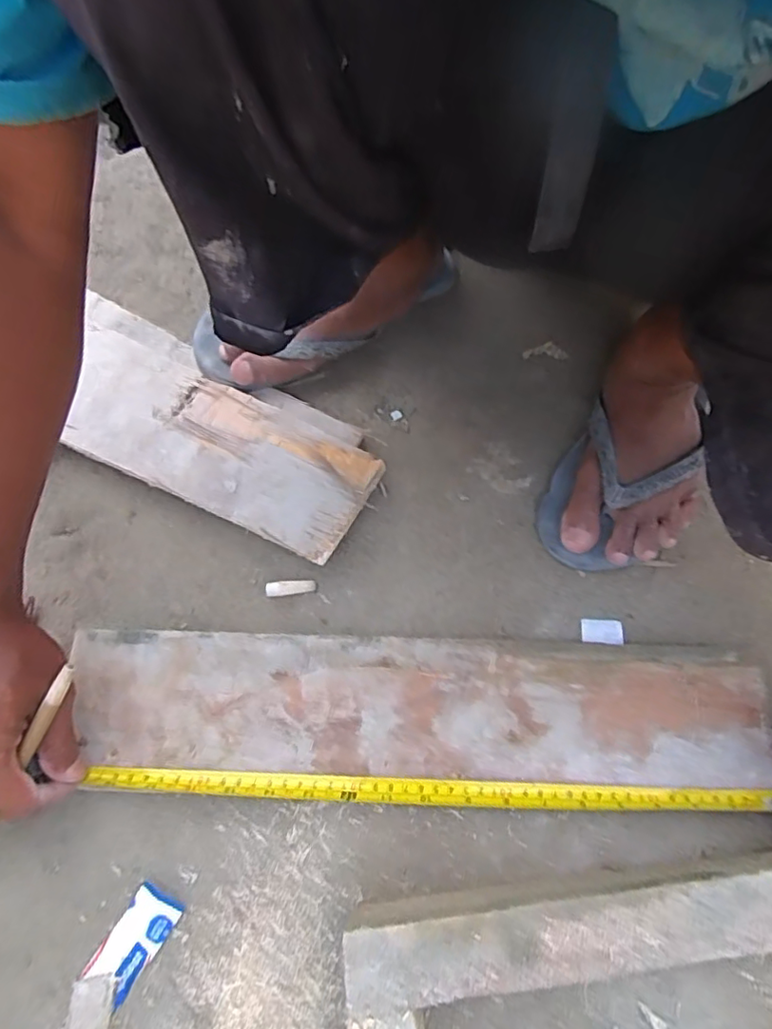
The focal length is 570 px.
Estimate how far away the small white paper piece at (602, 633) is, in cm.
44.0
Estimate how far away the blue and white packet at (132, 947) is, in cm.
35.1
